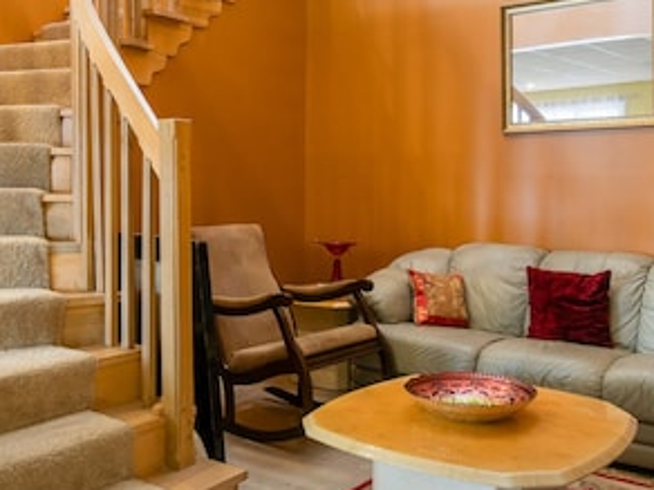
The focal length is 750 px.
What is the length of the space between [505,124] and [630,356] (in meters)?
1.54

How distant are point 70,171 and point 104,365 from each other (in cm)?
97

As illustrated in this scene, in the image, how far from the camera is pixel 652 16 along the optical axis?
3.72 meters

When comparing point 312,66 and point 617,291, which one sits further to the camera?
point 312,66

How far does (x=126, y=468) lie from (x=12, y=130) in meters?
1.75

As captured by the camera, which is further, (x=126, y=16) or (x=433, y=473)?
(x=126, y=16)

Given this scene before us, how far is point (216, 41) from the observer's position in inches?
168

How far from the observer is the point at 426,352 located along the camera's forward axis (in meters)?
3.71

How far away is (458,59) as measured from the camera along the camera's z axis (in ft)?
14.5

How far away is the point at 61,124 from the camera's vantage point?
3392mm

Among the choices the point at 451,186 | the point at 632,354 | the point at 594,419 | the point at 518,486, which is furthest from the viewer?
the point at 451,186

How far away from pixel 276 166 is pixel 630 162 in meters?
2.15

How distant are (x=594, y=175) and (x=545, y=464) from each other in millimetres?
2271

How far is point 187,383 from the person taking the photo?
106 inches

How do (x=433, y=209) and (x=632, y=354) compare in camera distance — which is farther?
(x=433, y=209)

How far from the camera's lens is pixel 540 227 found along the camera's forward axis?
4.20 metres

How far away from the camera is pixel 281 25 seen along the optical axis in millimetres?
4772

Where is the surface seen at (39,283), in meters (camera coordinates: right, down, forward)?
(-1.13, 0.14, 2.98)

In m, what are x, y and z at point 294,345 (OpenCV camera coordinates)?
(-0.14, 0.43, 3.28)

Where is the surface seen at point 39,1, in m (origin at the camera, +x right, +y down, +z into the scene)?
(-1.76, -1.50, 4.51)

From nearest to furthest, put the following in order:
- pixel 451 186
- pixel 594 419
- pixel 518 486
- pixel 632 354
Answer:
pixel 518 486
pixel 594 419
pixel 632 354
pixel 451 186

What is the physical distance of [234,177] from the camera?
454cm

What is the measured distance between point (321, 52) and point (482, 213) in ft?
5.20
